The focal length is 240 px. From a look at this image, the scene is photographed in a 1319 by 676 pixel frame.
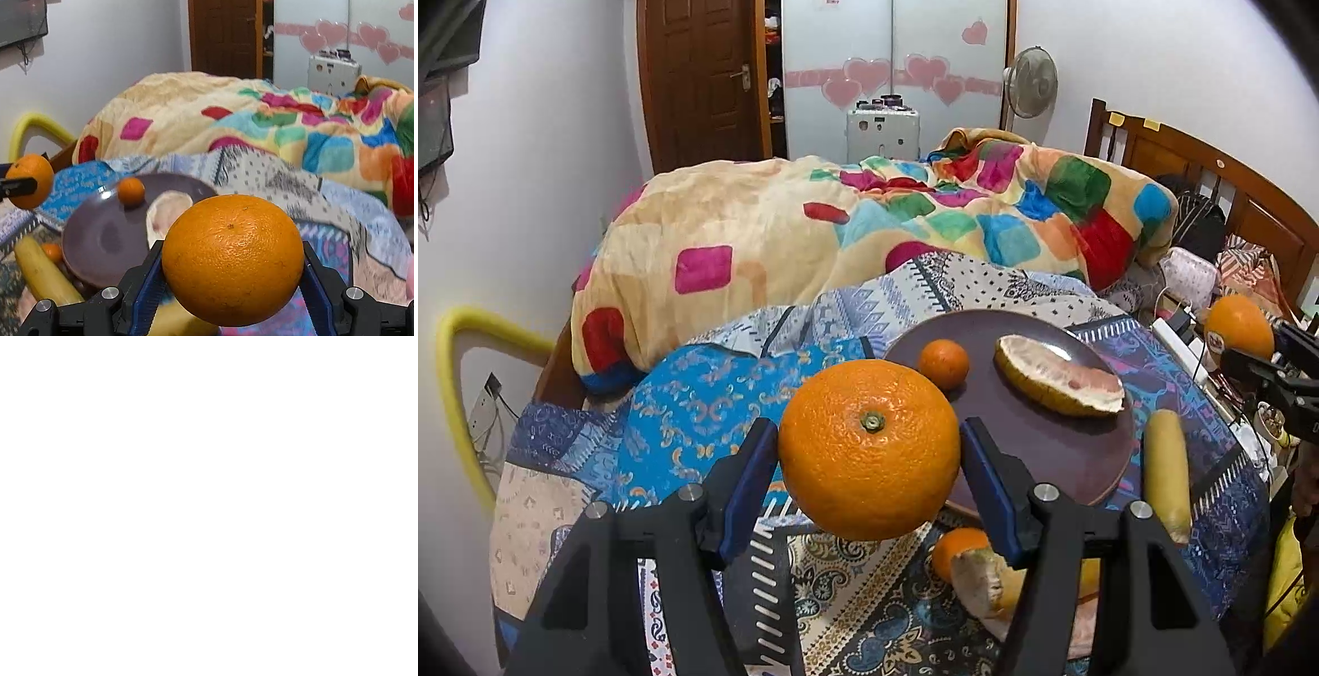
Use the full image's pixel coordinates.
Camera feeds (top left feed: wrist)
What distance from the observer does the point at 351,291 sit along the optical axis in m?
0.064

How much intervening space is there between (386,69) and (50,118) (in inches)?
96.39

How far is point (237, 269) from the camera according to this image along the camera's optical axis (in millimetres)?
78

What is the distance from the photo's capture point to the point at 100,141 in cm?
72.5

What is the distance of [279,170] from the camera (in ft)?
1.303

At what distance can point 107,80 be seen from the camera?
1652 mm

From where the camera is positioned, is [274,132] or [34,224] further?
[274,132]

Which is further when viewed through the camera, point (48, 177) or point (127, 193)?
point (127, 193)

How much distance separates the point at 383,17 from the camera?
1.245m

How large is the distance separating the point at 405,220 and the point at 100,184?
605 mm

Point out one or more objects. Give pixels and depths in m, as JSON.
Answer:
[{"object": "plate", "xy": [101, 237], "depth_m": 0.258}]

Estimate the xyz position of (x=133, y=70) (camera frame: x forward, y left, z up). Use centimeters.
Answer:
(193.0, 65.0, 85.8)

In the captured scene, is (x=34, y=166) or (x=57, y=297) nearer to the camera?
(x=57, y=297)

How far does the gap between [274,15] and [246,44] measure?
70.3 cm

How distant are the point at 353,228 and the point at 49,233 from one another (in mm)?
406

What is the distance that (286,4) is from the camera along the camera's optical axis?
156.7 centimetres

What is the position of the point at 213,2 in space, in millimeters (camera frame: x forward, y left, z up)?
(2236, -28, 1848)

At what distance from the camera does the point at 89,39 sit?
1.381 meters
